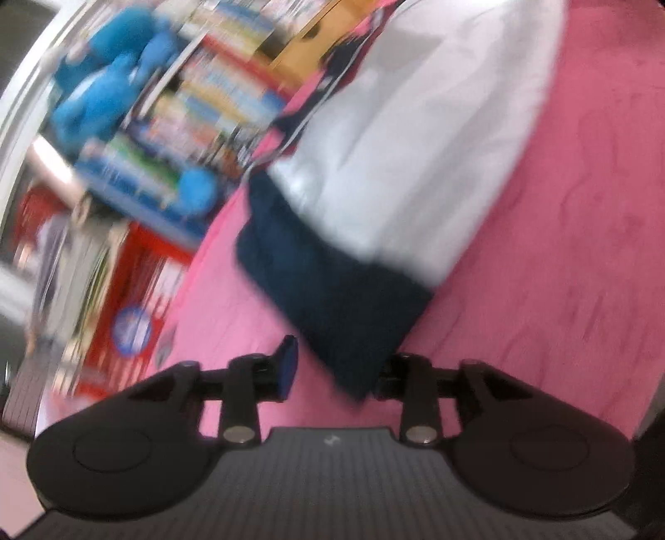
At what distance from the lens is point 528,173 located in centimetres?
13.8

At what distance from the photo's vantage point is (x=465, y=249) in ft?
0.498

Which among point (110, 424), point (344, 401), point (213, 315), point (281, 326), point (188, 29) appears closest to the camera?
point (110, 424)

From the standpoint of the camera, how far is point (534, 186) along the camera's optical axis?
0.132 metres

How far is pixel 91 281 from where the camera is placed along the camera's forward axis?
0.364 m

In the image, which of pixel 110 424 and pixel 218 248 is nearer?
pixel 110 424

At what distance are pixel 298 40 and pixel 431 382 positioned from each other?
0.633 meters

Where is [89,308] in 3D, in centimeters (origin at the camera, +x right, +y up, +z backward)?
(-36.7, -5.5, -36.5)

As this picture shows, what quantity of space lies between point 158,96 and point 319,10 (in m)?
0.370

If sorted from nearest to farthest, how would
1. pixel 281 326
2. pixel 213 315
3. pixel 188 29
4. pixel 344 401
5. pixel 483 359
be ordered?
pixel 483 359 → pixel 344 401 → pixel 281 326 → pixel 213 315 → pixel 188 29

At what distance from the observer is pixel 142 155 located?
429mm

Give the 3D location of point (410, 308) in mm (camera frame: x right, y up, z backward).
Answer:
(40, -19, -154)

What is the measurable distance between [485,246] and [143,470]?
160 millimetres

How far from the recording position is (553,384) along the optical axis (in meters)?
0.092

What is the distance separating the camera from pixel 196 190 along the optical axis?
45.1 cm

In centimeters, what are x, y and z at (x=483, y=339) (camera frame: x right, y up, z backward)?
(6.7, -3.0, -12.4)

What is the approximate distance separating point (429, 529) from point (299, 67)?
0.640m

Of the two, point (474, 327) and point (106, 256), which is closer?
point (474, 327)

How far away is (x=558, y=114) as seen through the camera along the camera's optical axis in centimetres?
13.2

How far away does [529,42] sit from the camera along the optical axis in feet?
0.475

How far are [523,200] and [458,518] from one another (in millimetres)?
148

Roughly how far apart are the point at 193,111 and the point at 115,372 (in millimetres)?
505

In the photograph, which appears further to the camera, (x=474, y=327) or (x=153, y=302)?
(x=153, y=302)
